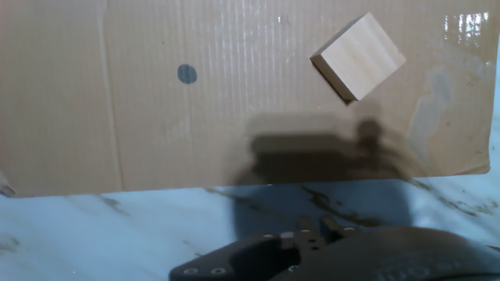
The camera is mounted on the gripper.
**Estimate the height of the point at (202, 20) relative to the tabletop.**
0.000 m.

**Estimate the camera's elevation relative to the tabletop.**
0.404 m.

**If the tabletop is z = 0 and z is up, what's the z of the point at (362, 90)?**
0.059 m.

